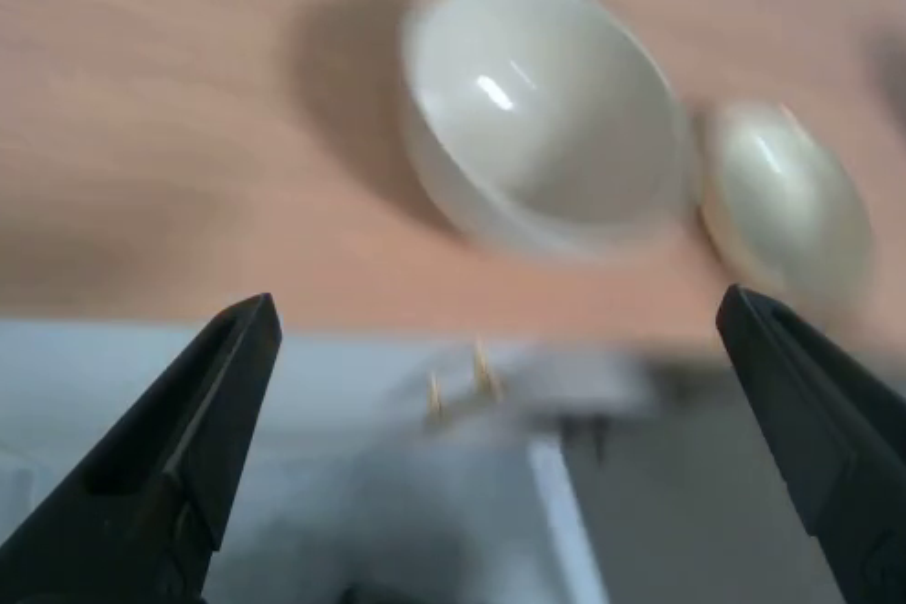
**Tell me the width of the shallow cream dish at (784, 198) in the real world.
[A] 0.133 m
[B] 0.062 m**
[A]

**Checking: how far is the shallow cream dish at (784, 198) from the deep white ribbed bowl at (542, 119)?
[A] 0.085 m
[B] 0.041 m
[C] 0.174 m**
[C]

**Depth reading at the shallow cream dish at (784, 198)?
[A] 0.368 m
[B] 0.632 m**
[A]

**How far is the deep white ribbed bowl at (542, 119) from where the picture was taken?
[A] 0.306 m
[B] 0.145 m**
[A]

